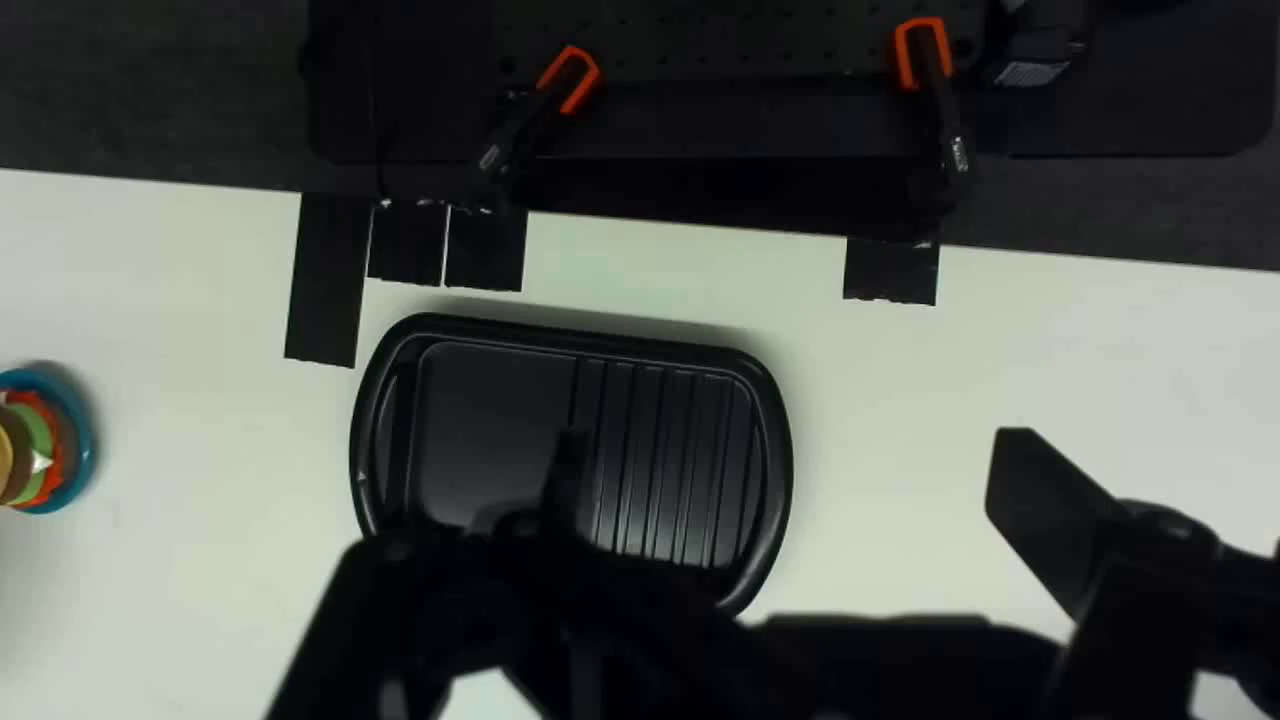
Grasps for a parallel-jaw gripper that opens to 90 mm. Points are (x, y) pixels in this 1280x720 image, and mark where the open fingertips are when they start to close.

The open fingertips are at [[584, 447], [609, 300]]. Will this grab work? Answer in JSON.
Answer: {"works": true}

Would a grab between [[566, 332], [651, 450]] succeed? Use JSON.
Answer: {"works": false, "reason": "too_narrow"}

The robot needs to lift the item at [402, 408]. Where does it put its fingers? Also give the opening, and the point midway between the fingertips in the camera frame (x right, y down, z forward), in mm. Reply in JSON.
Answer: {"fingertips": [[575, 419], [593, 314]], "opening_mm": 64, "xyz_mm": [-36, 2, 440]}

